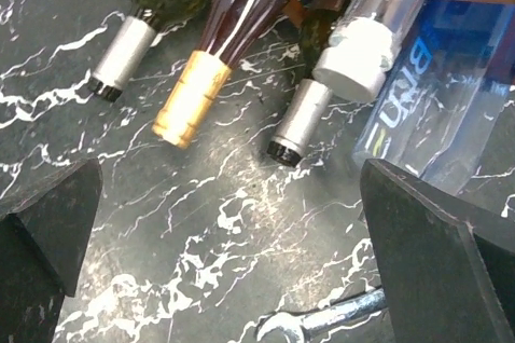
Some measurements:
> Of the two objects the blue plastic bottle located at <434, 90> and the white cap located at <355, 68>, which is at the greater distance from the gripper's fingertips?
the blue plastic bottle
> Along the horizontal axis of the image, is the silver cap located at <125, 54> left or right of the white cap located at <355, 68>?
left
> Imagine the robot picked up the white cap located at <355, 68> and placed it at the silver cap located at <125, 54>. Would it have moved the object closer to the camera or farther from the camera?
farther
